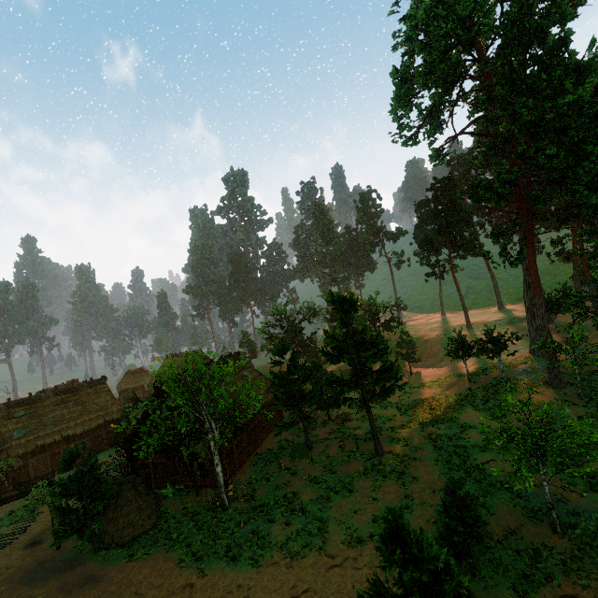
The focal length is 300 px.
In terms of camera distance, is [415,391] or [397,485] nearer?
[397,485]

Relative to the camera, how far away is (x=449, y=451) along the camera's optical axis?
1867 cm

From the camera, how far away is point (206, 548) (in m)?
15.8

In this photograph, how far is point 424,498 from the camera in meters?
15.6

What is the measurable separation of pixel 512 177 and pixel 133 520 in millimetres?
38653

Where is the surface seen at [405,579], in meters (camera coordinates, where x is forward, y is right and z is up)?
(5.02, 1.79, -4.71)

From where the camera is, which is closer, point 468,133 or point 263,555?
point 263,555

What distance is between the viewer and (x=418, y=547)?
5.60 m

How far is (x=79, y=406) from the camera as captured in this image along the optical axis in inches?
1361

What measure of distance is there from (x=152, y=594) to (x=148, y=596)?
0.66 ft

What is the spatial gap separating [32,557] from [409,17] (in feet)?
157

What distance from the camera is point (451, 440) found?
1992cm

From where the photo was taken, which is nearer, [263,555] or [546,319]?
[263,555]

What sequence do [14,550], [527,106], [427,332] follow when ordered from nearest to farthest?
[14,550] → [527,106] → [427,332]

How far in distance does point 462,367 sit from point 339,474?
79.6 ft

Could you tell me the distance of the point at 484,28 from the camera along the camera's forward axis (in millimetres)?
23391

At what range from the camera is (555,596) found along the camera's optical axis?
9969 millimetres

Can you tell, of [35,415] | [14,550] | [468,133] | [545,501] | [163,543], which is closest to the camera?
[545,501]

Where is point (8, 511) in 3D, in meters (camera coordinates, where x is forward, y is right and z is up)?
(23.61, -22.91, -16.78)

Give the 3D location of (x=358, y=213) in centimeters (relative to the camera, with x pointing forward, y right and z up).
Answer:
(6919, 1373, 1978)

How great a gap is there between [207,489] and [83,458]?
19.3 metres

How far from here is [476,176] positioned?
54.9 metres

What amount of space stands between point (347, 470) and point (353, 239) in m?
59.7
